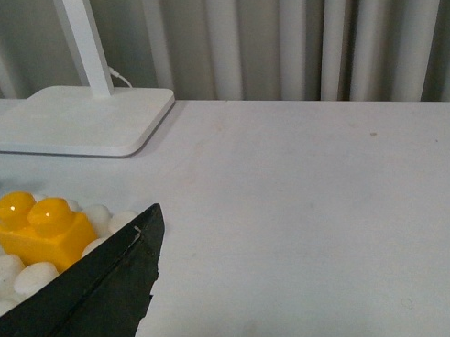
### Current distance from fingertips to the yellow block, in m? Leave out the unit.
0.238

